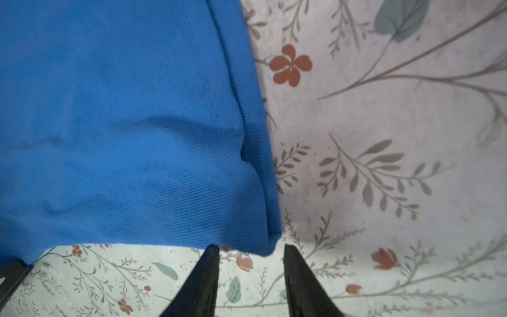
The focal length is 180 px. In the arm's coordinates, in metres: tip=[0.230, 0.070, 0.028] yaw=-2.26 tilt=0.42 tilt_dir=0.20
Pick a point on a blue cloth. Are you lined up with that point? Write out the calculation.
Blue cloth: pixel (136, 151)
Spot straight below the gripper: (253, 247)
Gap right in the image ≈ -0.077 m
Gap up in the image ≈ 0.048 m
Image right, in the arm's axes = (cos(yaw), sin(yaw)) = (cos(-2.26), sin(-2.26)) = (-0.636, -0.772)
Image up, in the arm's axes = (-sin(yaw), cos(yaw)) = (0.772, -0.636)
Move = gap right × image right + gap up × image up = -0.077 × (-0.636, -0.772) + 0.048 × (0.772, -0.636) = (0.086, 0.029) m
New position = tip + move = (0.230, 0.070) + (0.086, 0.029) = (0.316, 0.099) m
Distance to move = √(0.086² + 0.029²) = 0.091 m
Lined up (within 0.02 m)? 0.091 ≥ 0.02, so no
